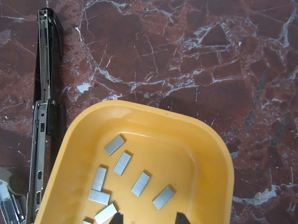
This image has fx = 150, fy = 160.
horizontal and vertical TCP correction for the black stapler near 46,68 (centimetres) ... left 14, up 7
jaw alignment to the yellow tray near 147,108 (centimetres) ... right 0, up 4
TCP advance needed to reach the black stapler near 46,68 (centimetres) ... 16
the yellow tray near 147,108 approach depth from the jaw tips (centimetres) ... 9
